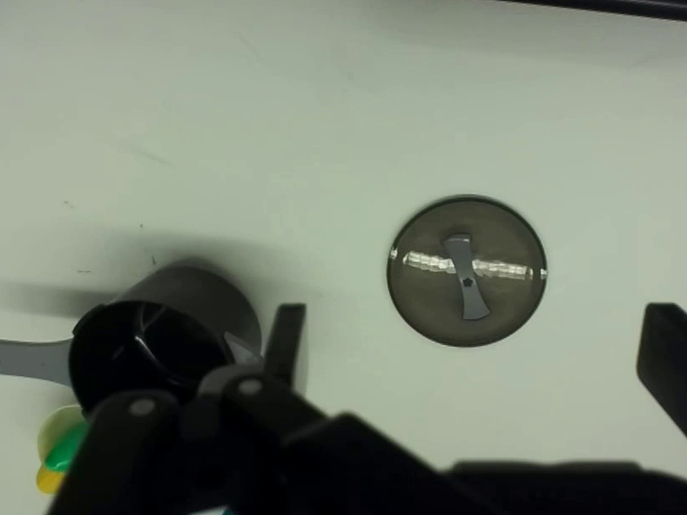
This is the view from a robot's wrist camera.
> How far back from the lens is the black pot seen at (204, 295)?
0.419m
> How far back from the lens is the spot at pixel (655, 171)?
0.412m
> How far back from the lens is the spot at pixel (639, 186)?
0.416m
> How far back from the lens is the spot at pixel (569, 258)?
0.437m
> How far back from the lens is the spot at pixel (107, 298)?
0.485m
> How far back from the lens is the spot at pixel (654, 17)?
0.368m
